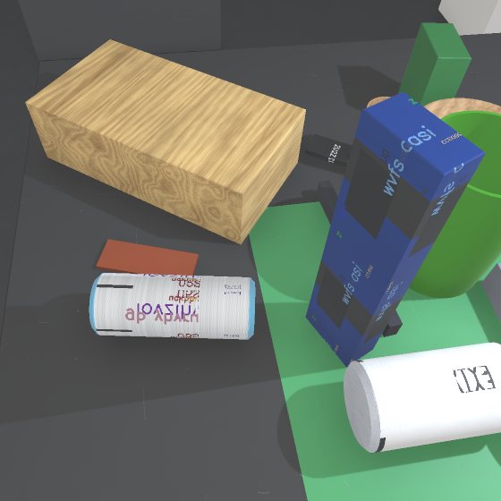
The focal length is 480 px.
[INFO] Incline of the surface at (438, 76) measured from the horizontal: 90°
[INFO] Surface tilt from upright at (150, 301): 68°
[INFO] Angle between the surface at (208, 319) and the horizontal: 52°
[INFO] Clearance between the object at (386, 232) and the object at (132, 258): 11 cm
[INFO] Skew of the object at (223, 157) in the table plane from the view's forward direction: 65°
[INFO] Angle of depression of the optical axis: 54°
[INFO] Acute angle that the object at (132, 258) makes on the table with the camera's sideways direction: 10°
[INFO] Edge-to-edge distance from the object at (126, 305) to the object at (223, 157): 6 cm
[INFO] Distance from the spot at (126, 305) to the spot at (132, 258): 9 cm
